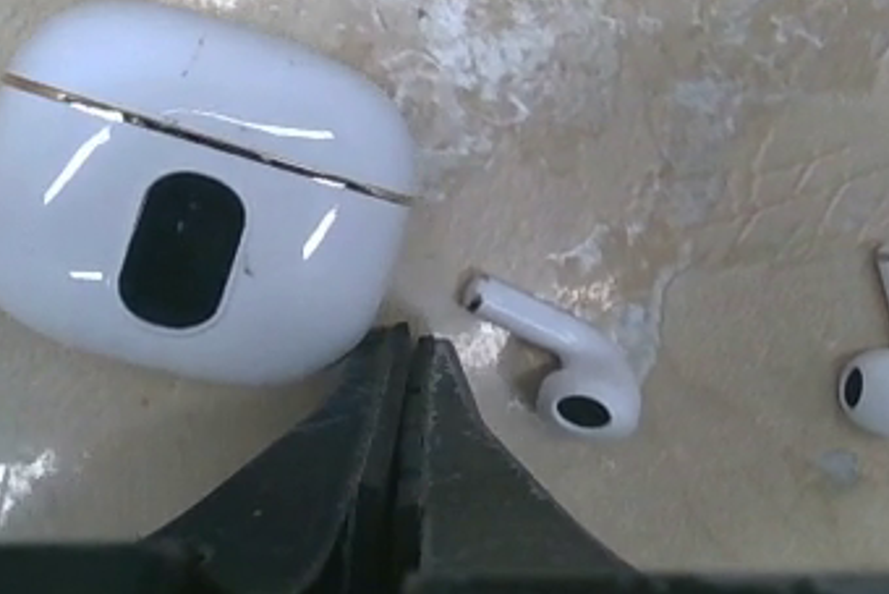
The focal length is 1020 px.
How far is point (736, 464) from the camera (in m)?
0.167
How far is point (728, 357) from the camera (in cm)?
16.5
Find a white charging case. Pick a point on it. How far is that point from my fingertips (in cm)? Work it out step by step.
Where the fingertips would meet: pixel (409, 362), depth ~ 14.8 cm
White charging case: pixel (192, 192), depth ~ 12.2 cm
Ahead = object depth - fingertip depth = 12.2 - 14.8 = -2.6 cm
Right of the fingertips ~ -2.5 cm
Down from the fingertips ~ -2.5 cm
Distance = sqrt(ahead**2 + right**2 + down**2) = sqrt((-2.6)**2 + (-2.5)**2 + (-2.5)**2) = 4.4 cm
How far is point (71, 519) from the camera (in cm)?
14.3
